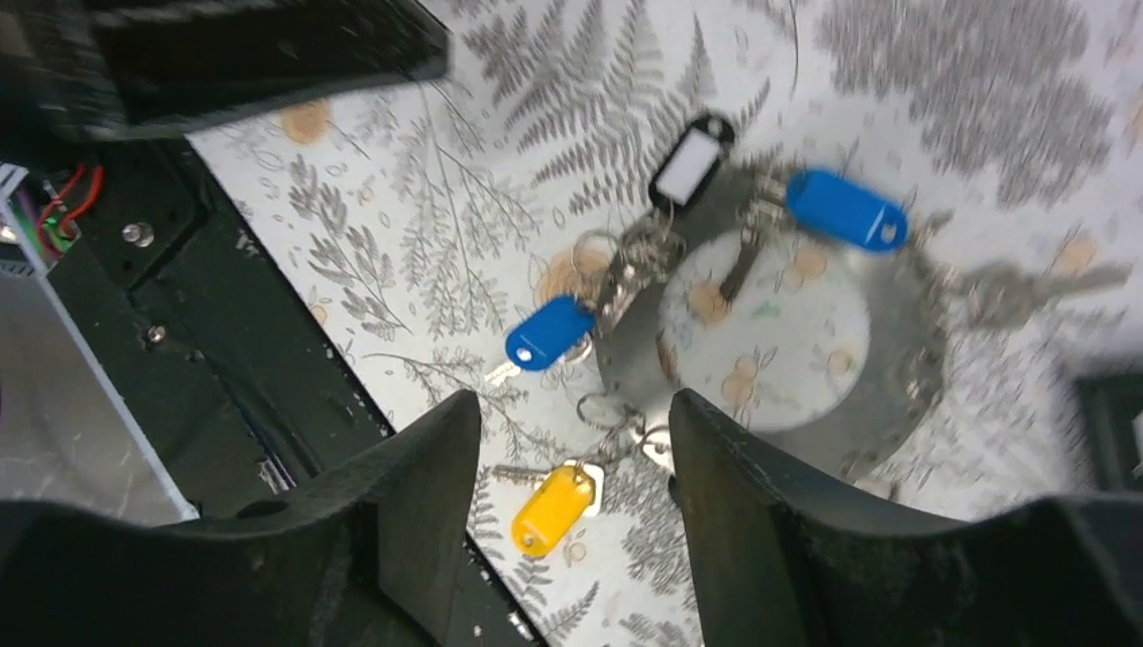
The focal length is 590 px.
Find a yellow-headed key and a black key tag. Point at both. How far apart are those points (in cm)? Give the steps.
Yellow-headed key: at (561, 499), depth: about 25.8 cm
Black key tag: at (684, 174), depth: about 24.9 cm
Gap in the image plane: about 15.1 cm
Depth gap = 25.8 - 24.9 = 0.9 cm
Straight-line distance = sqrt(gap in the image plane^2 + depth gap^2) = sqrt(15.1^2 + 0.9^2) = 15.1 cm
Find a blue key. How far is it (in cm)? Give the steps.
Pixel: (835, 208)
Edge pixels: (788, 188), (907, 233)
Span in pixels = sqrt((907 - 788)^2 + (233 - 188)^2) = 127 px
Actual span: about 4.9 cm
Distance = focal length * actual span / span in pixels = 590 * 4.9 / 127 = 22.8 cm
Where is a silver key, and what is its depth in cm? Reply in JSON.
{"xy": [1010, 293], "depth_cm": 22.3}
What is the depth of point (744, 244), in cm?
24.7
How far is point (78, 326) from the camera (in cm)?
33.3
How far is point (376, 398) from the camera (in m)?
0.289
